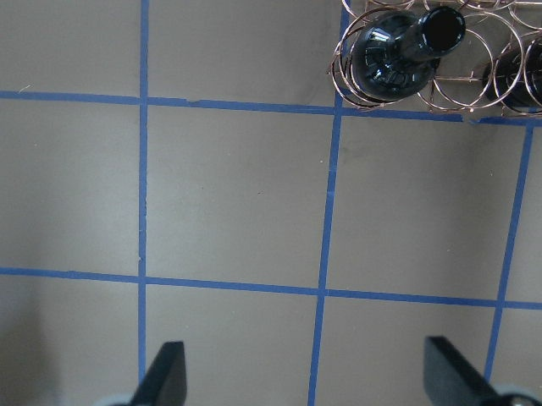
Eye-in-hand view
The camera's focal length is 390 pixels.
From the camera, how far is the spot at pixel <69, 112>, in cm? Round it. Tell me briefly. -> Its depth is about 50 cm.
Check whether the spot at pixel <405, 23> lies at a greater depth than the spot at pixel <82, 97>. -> no
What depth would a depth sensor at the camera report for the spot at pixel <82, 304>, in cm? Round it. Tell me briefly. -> 55 cm from the camera.
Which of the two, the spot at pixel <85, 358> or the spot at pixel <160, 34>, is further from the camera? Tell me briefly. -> That would be the spot at pixel <85, 358>.
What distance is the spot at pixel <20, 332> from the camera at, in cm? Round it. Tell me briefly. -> Roughly 56 cm.
